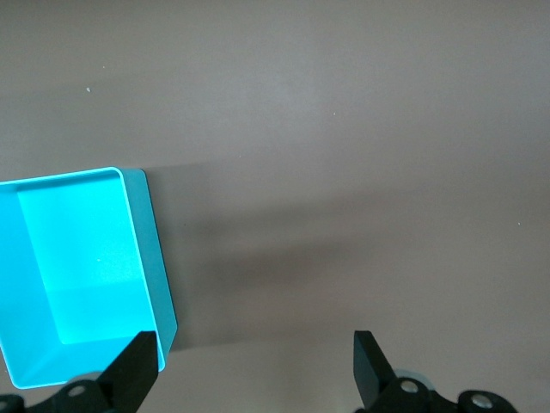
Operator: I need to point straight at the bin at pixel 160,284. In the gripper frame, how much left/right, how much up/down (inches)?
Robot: Left: 7.2 in; down: 3.7 in
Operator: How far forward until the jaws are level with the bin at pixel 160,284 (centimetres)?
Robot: 37.6 cm
